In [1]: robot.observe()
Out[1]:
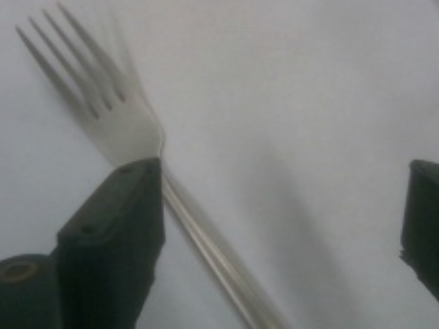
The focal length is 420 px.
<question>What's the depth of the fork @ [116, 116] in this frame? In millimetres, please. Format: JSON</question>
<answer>{"value_mm": 162}</answer>
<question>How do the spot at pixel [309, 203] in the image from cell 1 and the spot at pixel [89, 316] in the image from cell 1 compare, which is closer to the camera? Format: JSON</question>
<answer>{"value": "spot at pixel [89, 316] in the image from cell 1"}</answer>
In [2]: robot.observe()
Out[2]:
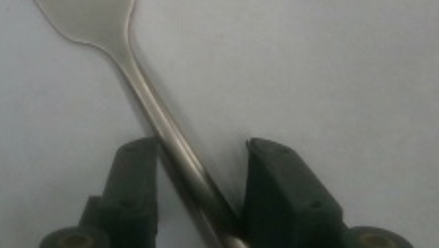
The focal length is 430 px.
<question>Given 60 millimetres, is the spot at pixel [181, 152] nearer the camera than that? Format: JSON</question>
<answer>{"value": false}</answer>
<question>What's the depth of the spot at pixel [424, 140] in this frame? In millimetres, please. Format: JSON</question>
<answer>{"value_mm": 119}</answer>
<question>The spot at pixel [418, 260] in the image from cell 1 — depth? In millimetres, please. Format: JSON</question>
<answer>{"value_mm": 92}</answer>
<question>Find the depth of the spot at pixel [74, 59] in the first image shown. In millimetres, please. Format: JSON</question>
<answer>{"value_mm": 168}</answer>
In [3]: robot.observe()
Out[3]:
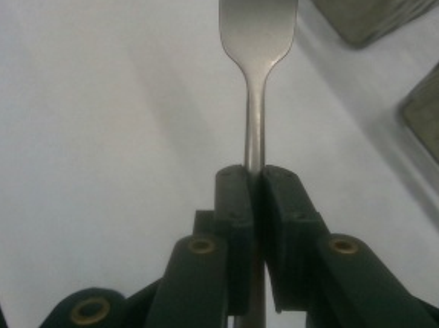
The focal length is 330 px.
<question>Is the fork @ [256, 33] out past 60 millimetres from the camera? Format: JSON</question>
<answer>{"value": true}</answer>
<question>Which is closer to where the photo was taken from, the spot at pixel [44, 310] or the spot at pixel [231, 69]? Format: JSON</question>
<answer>{"value": "spot at pixel [44, 310]"}</answer>
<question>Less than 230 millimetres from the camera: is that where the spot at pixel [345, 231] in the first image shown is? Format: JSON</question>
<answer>{"value": true}</answer>
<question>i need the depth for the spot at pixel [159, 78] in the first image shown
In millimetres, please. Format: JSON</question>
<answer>{"value_mm": 166}</answer>
